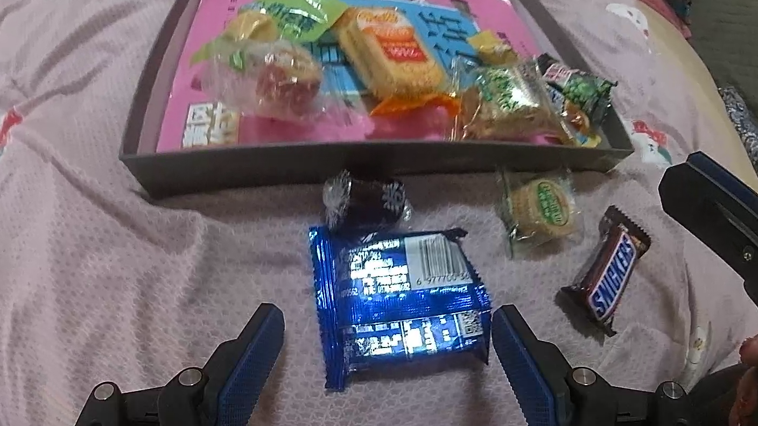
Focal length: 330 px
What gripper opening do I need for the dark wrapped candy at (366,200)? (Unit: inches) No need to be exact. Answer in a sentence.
From the image, the width of the dark wrapped candy at (366,200) is estimated at 1 in.
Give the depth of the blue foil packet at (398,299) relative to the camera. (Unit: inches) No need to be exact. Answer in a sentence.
Seen from the camera, the blue foil packet at (398,299) lies at a depth of 5 in.
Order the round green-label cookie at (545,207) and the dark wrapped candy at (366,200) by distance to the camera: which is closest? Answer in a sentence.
In the depth comparison of the round green-label cookie at (545,207) and the dark wrapped candy at (366,200), the closer one is the dark wrapped candy.
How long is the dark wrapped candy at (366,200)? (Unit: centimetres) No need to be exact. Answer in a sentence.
Taking its longest dimension, the dark wrapped candy at (366,200) measures about 4 cm.
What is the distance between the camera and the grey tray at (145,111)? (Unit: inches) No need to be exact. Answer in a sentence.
The estimated depth of the grey tray at (145,111) from the camera is 5 in.
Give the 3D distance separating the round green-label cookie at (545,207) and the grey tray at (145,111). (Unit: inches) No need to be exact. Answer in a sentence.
The segment joining the round green-label cookie at (545,207) and the grey tray at (145,111) has a length of 8 in.
